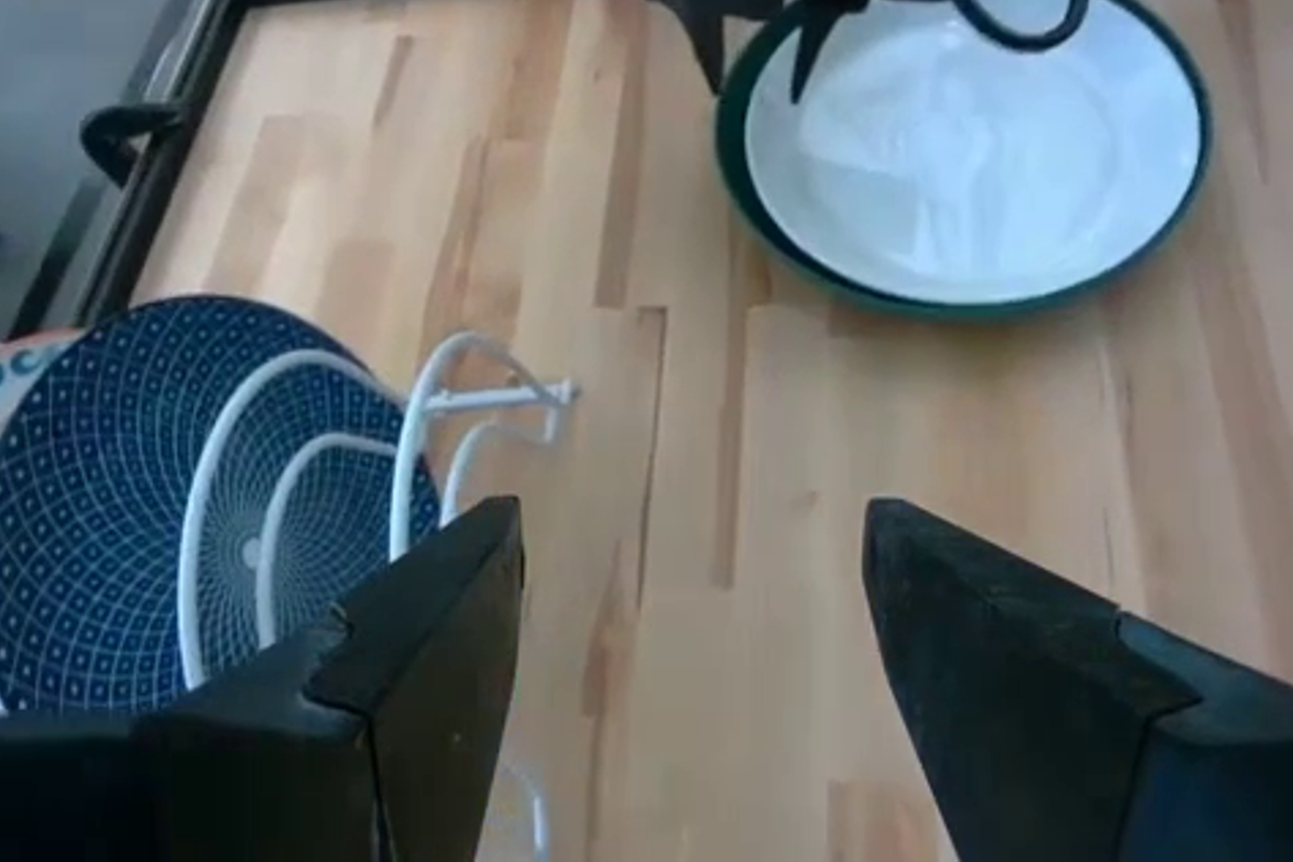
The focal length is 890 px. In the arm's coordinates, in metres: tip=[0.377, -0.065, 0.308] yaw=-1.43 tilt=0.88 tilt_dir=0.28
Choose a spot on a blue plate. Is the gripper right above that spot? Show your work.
Blue plate: pixel (121, 407)
Spot straight below the gripper: (769, 782)
Gap right in the picture: about -0.218 m
Gap up in the picture: about 0.113 m
Picture right, in the arm's axes = (cos(yaw), sin(yaw)) = (cos(-1.43), sin(-1.43)) = (0.140, -0.990)
Picture up, in the arm's axes = (-sin(yaw), cos(yaw)) = (0.990, 0.140)
Move = gap right * picture right + gap up * picture up = -0.218 * (0.140, -0.990) + 0.113 * (0.990, 0.140) = (0.081, 0.232) m
New position = tip + move = (0.377, -0.065) + (0.081, 0.232) = (0.458, 0.167) m
Length of the move = sqrt(0.081^2 + 0.232^2) = 0.246 m
Lined up (within 0.02 m)? 0.246 >= 0.02, so no
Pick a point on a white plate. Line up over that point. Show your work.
White plate: pixel (975, 167)
Spot straight below the gripper: (769, 782)
Gap right in the picture: about 0.137 m
Gap up in the picture: about 0.298 m
Picture right, in the arm's axes = (cos(yaw), sin(yaw)) = (cos(-1.43), sin(-1.43)) = (0.140, -0.990)
Picture up, in the arm's axes = (-sin(yaw), cos(yaw)) = (0.990, 0.140)
Move = gap right * picture right + gap up * picture up = 0.137 * (0.140, -0.990) + 0.298 * (0.990, 0.140) = (0.314, -0.094) m
New position = tip + move = (0.377, -0.065) + (0.314, -0.094) = (0.691, -0.159) m
Length of the move = sqrt(0.314^2 + (-0.094)^2) = 0.328 m
Lined up already (within 0.02 m)? 0.328 >= 0.02, so no
